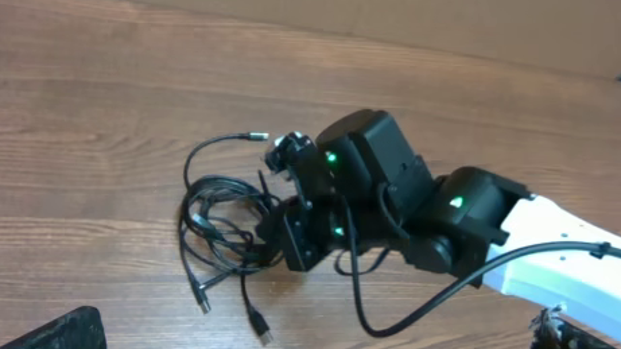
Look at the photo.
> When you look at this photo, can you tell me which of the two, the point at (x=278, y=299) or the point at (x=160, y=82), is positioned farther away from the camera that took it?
point at (x=160, y=82)
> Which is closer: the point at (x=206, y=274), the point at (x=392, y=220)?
point at (x=392, y=220)
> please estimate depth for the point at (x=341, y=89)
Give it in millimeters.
754
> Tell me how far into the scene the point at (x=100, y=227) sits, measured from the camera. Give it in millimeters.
543
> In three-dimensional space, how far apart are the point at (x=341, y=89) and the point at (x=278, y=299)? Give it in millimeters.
374
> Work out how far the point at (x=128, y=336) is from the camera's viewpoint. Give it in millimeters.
497
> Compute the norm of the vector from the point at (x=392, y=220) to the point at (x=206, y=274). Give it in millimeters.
292
